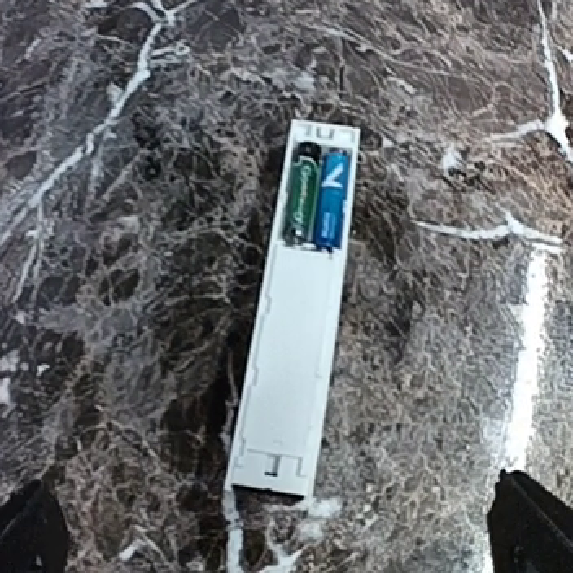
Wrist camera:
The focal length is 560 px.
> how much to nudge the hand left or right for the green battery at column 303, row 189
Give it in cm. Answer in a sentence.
I need to move sideways to line up with the green battery at column 303, row 189, and the move is 1.1 centimetres right.
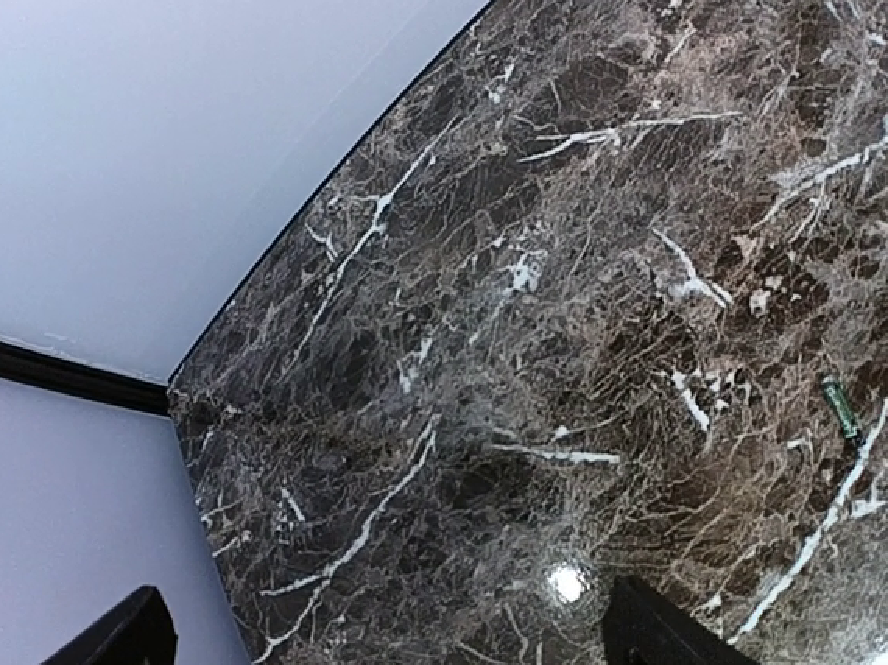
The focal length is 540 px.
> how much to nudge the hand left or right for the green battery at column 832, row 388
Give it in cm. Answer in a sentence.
I need to move sideways to line up with the green battery at column 832, row 388, and the move is 23.2 centimetres right.
